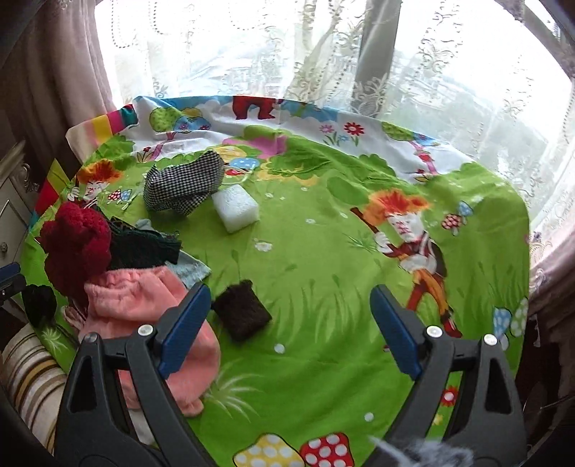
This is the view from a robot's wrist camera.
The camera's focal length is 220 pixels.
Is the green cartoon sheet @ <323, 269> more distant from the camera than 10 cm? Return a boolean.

True

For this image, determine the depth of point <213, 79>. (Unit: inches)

17.5 in

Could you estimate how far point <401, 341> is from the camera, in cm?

7.2 cm

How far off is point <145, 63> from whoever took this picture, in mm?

384 mm

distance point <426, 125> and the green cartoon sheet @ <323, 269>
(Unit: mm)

438 mm

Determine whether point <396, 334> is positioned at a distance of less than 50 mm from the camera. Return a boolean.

False

